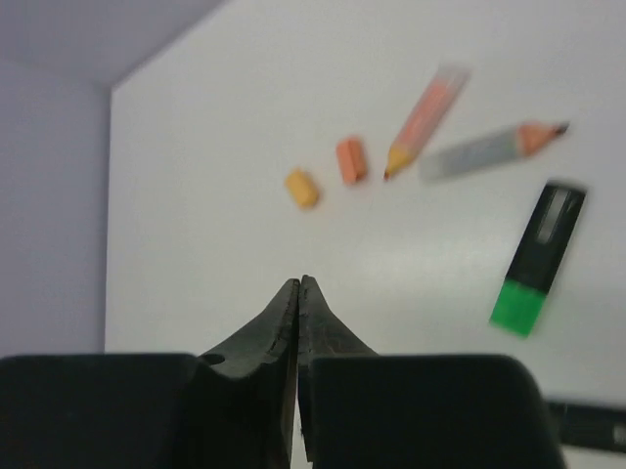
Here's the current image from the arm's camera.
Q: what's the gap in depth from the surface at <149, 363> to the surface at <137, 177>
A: 60.6 centimeters
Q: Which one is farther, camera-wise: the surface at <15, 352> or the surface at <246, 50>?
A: The surface at <15, 352>
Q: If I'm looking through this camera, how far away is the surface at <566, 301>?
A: 25.0 centimeters
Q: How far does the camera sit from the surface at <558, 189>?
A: 24.8 centimeters
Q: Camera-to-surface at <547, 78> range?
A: 26.6 centimeters
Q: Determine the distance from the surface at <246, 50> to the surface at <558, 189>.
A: 39.2 centimeters
